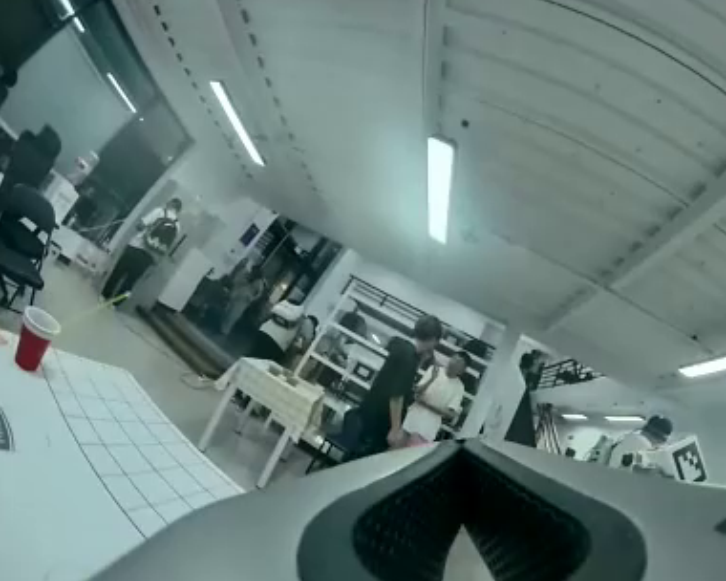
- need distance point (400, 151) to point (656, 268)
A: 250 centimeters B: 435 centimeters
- A
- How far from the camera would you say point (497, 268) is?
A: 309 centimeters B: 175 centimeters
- A
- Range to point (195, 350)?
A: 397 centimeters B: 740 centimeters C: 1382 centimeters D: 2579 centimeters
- A
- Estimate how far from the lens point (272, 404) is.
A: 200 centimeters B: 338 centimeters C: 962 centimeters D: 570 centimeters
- A
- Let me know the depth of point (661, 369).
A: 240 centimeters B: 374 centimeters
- A
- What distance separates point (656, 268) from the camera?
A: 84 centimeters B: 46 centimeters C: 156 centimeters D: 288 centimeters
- C
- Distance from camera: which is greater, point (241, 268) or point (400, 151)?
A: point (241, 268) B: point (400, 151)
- A
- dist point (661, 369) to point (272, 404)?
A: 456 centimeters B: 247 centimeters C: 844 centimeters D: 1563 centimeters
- A
